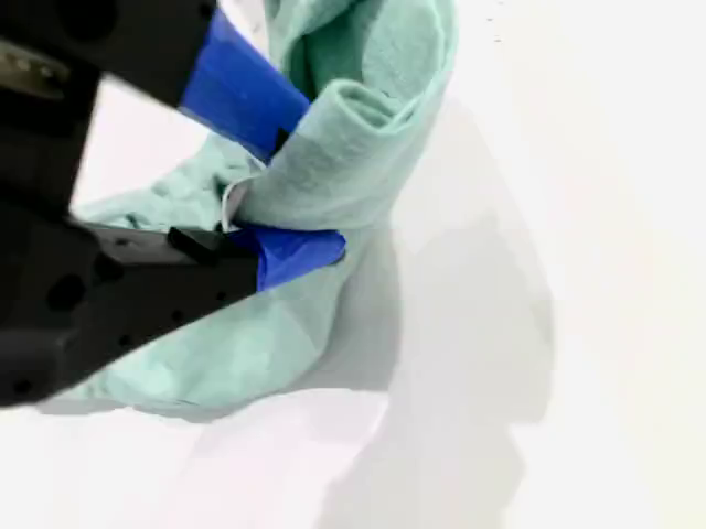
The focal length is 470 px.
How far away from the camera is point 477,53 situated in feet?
0.683

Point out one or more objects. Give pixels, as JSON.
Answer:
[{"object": "tshirt", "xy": [364, 144]}, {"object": "small white tag", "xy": [233, 205]}]

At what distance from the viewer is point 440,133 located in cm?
19.9
